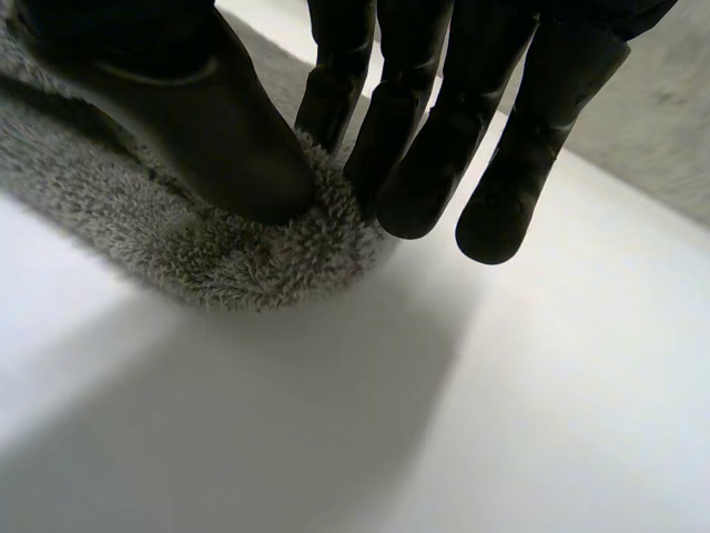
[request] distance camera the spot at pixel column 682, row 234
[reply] Approx. 46.5 cm.
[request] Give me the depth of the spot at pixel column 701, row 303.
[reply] Approx. 30.3 cm.
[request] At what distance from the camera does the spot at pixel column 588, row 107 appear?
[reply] Approx. 57.3 cm.
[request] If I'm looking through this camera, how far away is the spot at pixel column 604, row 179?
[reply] Approx. 56.3 cm.
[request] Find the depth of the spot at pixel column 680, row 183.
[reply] Approx. 56.2 cm.
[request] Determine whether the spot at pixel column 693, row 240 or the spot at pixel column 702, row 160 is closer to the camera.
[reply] The spot at pixel column 693, row 240.
